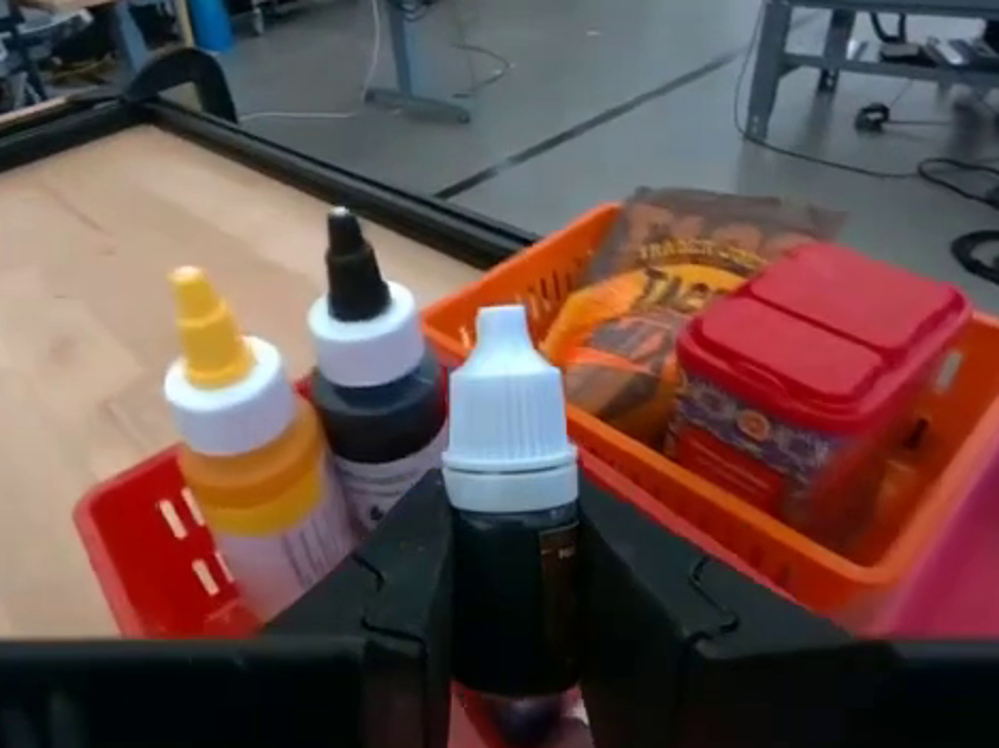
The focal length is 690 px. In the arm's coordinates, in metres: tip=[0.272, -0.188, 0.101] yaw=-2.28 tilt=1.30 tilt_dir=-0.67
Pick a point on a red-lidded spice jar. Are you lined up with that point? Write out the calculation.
Red-lidded spice jar: at (814, 376)
Where the gripper would land if lowered vertically: (499, 494)
Offset right in the picture ≈ 0.071 m
Offset up in the picture ≈ 0.045 m
Picture right, in the arm's axes = (cos(yaw), sin(yaw)) = (cos(-2.28), sin(-2.28)) = (-0.651, -0.759)
Picture up, in the arm's axes = (-sin(yaw), cos(yaw)) = (0.759, -0.651)
Move = offset right * picture right + offset up * picture up = 0.071 * (-0.651, -0.759) + 0.045 * (0.759, -0.651) = (-0.012, -0.083) m
New position = tip + move = (0.272, -0.188) + (-0.012, -0.083) = (0.260, -0.271) m
Distance to move = sqrt((-0.012)^2 + (-0.083)^2) = 0.084 m
Lined up (within 0.02 m)? 0.084 >= 0.02, so no
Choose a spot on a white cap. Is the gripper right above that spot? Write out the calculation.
White cap: at (510, 493)
Where the gripper would land if lowered vertically: (499, 494)
Offset right in the picture ≈ 0.001 m
Offset up in the picture ≈ -0.015 m
Picture right, in the arm's axes = (cos(yaw), sin(yaw)) = (cos(-2.28), sin(-2.28)) = (-0.651, -0.759)
Picture up, in the arm's axes = (-sin(yaw), cos(yaw)) = (0.759, -0.651)
Move = offset right * picture right + offset up * picture up = 0.001 * (-0.651, -0.759) + (-0.015) * (0.759, -0.651) = (-0.012, 0.009) m
New position = tip + move = (0.272, -0.188) + (-0.012, 0.009) = (0.260, -0.179) m
Distance to move = sqrt((-0.012)^2 + 0.009^2) = 0.015 m
Lined up (within 0.02 m)? 0.015 < 0.02, so yes
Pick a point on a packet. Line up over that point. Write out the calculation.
Packet: at (663, 271)
Where the gripper would land if lowered vertically: (499, 494)
Offset right in the picture ≈ 0.068 m
Offset up in the picture ≈ 0.152 m
Picture right, in the arm's axes = (cos(yaw), sin(yaw)) = (cos(-2.28), sin(-2.28)) = (-0.651, -0.759)
Picture up, in the arm's axes = (-sin(yaw), cos(yaw)) = (0.759, -0.651)
Move = offset right * picture right + offset up * picture up = 0.068 * (-0.651, -0.759) + 0.152 * (0.759, -0.651) = (0.071, -0.151) m
New position = tip + move = (0.272, -0.188) + (0.071, -0.151) = (0.343, -0.339) m
Distance to move = sqrt(0.071^2 + (-0.151)^2) = 0.167 m
Lined up before the move (within 0.02 m)? 0.167 >= 0.02, so no
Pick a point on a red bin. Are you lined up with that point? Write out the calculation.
Red bin: at (137, 538)
Where the gripper would land if lowered vertically: (499, 494)
Offset right in the picture ≈ -0.102 m
Offset up in the picture ≈ 0.051 m, ignoring height (the point only appears below the landing spot because of the viewpoint)
Picture right, in the arm's axes = (cos(yaw), sin(yaw)) = (cos(-2.28), sin(-2.28)) = (-0.651, -0.759)
Picture up, in the arm's axes = (-sin(yaw), cos(yaw)) = (0.759, -0.651)
Move = offset right * picture right + offset up * picture up = -0.102 * (-0.651, -0.759) + 0.051 * (0.759, -0.651) = (0.105, 0.044) m
New position = tip + move = (0.272, -0.188) + (0.105, 0.044) = (0.377, -0.144) m
Distance to move = sqrt(0.105^2 + 0.044^2) = 0.114 m
Lined up (within 0.02 m)? 0.114 >= 0.02, so no
